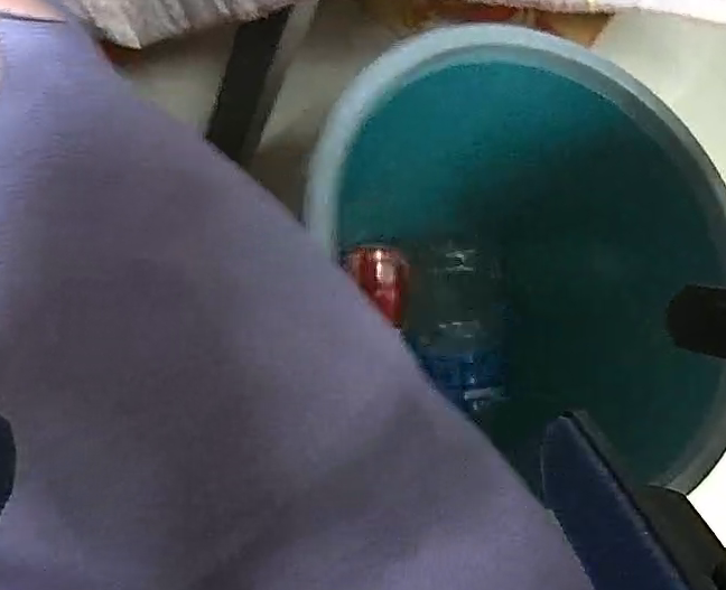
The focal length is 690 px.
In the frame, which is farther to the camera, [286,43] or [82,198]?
[286,43]

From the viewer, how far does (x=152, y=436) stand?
151 mm

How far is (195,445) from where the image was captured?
0.153 meters

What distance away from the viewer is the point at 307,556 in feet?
0.492

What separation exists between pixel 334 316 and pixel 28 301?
78 mm

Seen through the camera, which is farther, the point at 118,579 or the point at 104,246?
the point at 104,246

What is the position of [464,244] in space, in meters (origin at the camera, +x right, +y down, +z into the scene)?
(0.068, -0.033, 0.458)

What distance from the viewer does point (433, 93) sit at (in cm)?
31.7

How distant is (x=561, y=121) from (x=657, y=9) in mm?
218

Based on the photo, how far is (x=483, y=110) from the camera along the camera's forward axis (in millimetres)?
347

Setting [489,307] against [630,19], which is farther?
[630,19]

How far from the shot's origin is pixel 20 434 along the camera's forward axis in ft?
0.468

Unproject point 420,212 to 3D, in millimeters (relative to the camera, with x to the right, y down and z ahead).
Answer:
(37, -52, 430)

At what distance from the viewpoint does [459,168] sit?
1.274 ft

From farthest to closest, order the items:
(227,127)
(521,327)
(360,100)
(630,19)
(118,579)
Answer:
(630,19) → (227,127) → (521,327) → (360,100) → (118,579)

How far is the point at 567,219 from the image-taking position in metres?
0.398

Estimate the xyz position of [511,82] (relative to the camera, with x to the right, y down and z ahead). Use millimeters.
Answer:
(77, -106, 333)

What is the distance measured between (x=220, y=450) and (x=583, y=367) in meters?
0.312

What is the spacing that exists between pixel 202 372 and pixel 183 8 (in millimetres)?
345

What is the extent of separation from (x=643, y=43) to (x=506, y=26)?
82.9cm

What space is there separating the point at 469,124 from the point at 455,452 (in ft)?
0.726

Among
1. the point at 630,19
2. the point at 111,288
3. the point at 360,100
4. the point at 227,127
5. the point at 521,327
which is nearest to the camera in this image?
the point at 111,288

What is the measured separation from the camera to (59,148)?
0.532ft
